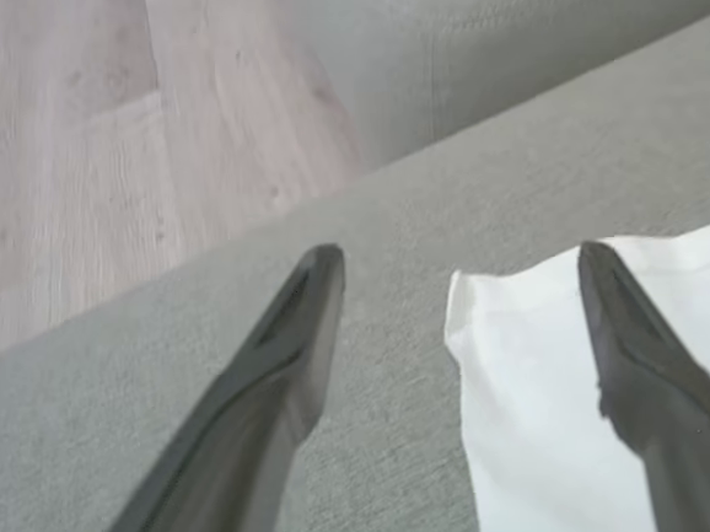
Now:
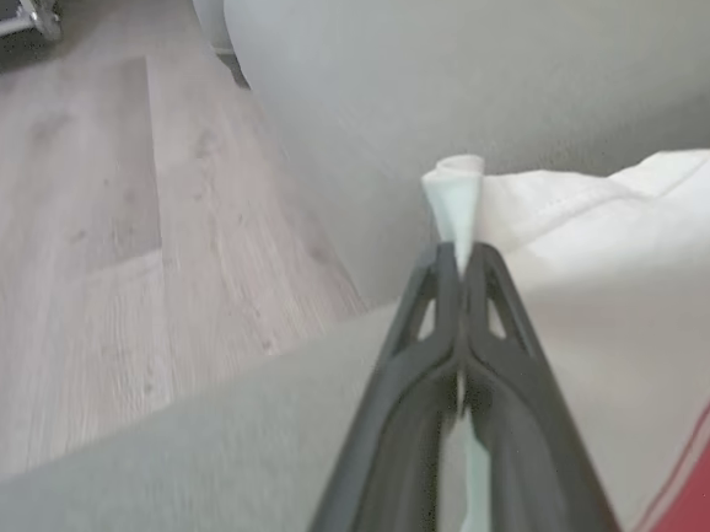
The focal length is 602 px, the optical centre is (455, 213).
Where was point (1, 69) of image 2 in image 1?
out of view
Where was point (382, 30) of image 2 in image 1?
out of view
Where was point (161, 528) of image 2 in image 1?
[133, 425]
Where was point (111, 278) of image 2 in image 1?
[111, 122]
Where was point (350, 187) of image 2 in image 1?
[343, 25]
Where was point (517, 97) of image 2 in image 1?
out of view
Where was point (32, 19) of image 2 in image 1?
out of view
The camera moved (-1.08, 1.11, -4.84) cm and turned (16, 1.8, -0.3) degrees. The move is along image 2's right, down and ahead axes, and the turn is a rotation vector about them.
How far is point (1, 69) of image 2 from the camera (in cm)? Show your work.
Same point in image 1: out of view, so can't triangulate
Depth ≈ 209.5 cm
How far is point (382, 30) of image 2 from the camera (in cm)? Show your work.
Same point in image 1: out of view, so can't triangulate
Depth ≈ 72.6 cm
